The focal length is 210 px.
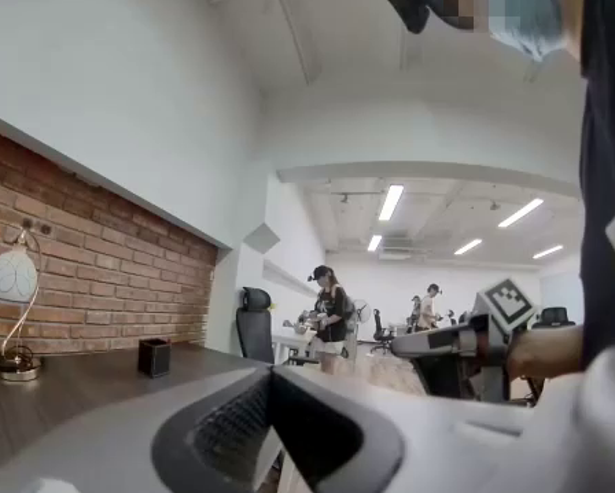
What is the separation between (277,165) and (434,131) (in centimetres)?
133.0

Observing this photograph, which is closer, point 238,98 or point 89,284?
point 89,284

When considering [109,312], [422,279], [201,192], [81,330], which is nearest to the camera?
[81,330]

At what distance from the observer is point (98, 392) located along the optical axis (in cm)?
28.6

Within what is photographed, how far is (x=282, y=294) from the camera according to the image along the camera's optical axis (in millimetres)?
3125

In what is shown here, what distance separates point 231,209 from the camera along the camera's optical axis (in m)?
1.372

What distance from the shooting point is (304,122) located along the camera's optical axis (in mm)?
1770

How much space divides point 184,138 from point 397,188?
3.014 metres

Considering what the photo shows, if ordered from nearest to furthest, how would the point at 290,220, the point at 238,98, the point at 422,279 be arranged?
the point at 238,98 → the point at 290,220 → the point at 422,279

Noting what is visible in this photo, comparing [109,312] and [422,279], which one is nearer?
[109,312]

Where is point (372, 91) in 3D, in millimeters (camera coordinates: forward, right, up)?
(1784, 675, 1477)

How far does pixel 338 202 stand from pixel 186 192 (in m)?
3.462

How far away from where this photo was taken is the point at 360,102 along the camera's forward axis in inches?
68.96

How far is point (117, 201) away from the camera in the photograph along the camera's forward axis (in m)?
0.647

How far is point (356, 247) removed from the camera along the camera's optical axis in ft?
19.745

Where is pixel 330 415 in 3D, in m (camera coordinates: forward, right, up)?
(0.064, 0.011, -0.062)

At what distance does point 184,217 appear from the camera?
916 millimetres

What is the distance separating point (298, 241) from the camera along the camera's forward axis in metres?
3.319

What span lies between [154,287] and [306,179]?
146.8cm

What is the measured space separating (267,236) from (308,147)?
0.821m

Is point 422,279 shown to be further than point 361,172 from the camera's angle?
Yes

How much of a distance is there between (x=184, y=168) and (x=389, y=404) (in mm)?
1164

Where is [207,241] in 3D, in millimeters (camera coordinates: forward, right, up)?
(1216, -628, 44)
